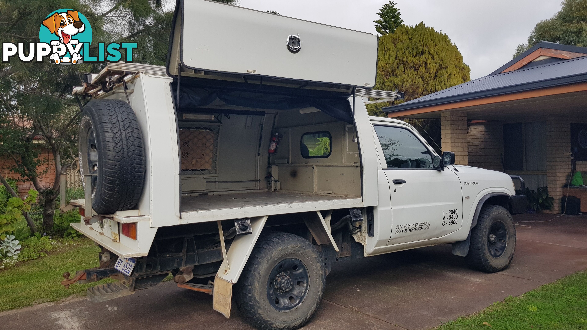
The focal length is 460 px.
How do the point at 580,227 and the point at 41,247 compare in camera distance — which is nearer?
the point at 41,247

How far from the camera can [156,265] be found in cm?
405

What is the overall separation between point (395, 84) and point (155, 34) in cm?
827

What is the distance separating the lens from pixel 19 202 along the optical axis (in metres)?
7.09

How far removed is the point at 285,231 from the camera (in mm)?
5004

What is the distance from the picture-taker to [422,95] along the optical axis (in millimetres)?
13867

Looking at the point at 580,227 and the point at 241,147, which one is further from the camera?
the point at 580,227

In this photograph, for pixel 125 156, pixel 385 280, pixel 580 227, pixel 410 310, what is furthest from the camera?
pixel 580 227

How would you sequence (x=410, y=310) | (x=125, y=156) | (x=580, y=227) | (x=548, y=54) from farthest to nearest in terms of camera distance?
(x=548, y=54) > (x=580, y=227) > (x=410, y=310) > (x=125, y=156)

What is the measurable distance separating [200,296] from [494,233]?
3.97 metres

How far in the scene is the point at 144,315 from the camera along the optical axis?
4.84 meters

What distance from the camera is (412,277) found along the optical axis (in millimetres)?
6082

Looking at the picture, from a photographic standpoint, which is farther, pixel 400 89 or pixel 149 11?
pixel 400 89

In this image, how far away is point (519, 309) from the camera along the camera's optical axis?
4590mm

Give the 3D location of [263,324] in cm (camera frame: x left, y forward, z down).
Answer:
(27, 412, 143)

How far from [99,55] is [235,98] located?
3.43 m

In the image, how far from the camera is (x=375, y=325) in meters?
4.38

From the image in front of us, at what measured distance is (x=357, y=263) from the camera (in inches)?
274

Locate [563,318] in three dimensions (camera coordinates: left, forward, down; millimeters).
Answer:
(-2542, 4328, 1444)

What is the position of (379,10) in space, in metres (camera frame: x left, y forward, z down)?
(-3.35, 17.84, -5.99)

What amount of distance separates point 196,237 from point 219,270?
0.38m

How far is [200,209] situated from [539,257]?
5.53 metres

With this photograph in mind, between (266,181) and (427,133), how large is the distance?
269 inches
